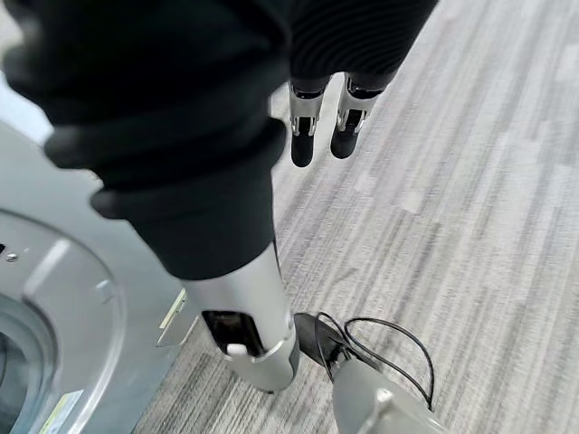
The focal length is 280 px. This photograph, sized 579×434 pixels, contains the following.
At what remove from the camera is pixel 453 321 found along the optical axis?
0.546 m

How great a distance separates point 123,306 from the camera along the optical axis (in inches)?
14.07

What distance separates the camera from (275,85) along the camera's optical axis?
0.065 m

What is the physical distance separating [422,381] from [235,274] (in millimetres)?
584

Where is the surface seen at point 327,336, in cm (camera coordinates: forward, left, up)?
(54.0, -9.9, -20.0)

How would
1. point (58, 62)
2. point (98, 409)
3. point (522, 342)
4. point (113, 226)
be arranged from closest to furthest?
point (58, 62), point (113, 226), point (98, 409), point (522, 342)

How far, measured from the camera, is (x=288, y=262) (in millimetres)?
617

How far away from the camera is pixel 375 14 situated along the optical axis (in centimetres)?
7.2

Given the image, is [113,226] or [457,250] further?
[457,250]

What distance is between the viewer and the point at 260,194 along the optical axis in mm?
74

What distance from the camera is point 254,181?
0.070m

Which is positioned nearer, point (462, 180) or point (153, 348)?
point (153, 348)

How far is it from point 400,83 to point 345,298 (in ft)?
1.825

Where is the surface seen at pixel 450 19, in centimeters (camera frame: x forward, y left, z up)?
(76.9, -47.1, 56.9)

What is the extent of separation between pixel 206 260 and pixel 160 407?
0.626 m

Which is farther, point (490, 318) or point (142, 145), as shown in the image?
point (490, 318)

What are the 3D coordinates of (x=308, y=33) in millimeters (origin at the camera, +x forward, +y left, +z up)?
(75, -9, 52)

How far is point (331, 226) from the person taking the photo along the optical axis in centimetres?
62.8

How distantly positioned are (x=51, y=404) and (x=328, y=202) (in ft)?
1.843

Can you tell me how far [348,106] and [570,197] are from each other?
0.721m

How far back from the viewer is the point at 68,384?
338 mm

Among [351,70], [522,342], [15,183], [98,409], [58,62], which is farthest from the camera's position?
[522,342]

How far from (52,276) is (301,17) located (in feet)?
0.989
